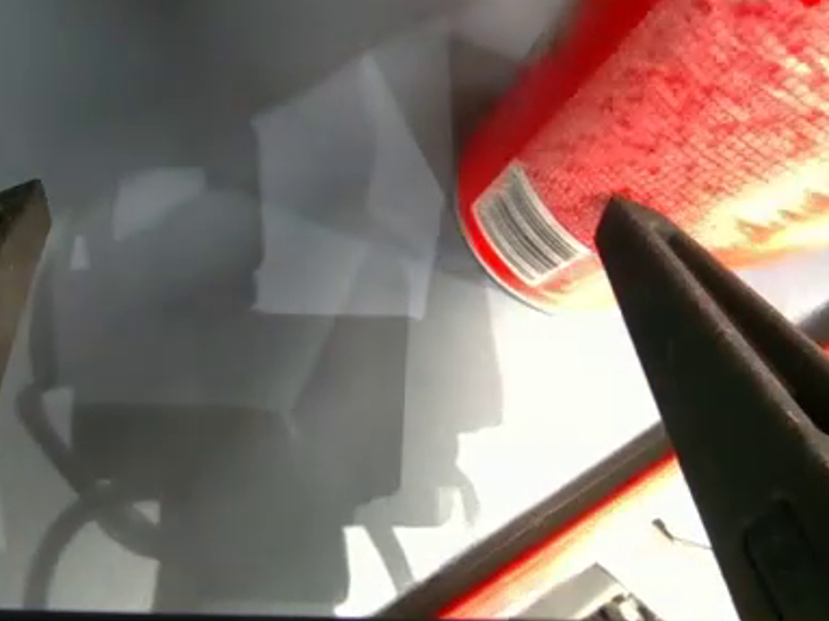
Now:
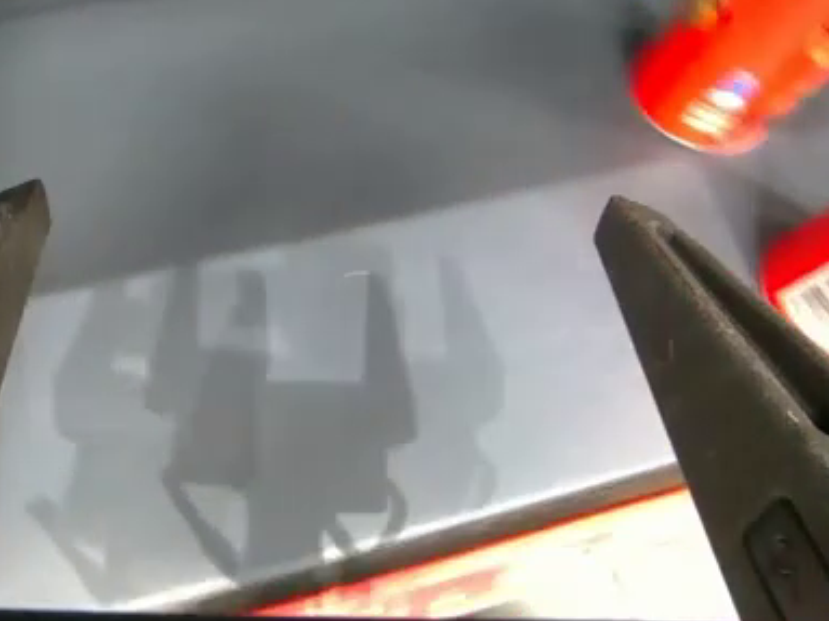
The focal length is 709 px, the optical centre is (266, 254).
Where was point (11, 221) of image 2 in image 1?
on the gripper
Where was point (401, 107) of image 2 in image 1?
[29, 23]
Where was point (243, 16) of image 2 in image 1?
out of view
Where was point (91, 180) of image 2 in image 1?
out of view
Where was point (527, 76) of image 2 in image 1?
out of view
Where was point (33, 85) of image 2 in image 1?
out of view
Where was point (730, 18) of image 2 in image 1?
out of view
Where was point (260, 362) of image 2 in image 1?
out of view
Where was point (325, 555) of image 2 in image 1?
out of view
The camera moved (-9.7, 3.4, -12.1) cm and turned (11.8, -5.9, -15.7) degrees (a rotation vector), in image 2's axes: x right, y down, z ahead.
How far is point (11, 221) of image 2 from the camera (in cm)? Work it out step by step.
Match in image 1: it moves with the camera, so can't triangulate
Depth by eye ≈ 11.4 cm
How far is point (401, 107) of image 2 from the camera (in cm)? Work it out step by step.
Match in image 1: (29, 23)
Lens distortion: small
With the camera's turn undone = (29, 23) rotated by (-11.8, 5.9, 15.7) degrees = (163, 137)
Parallax in x = 163 - 401 = -238 px
Pixels from centre = 163 - 266 = -103 px
Depth = (focal length × move right - pixels from centre × move ahead) / parallax = (709 × (-9.7) - (-103) × (-12.1)) / (-238) = (-6877.3 - 1246.3) / (-238) = -8123.6 / (-238) = 34.1 cm
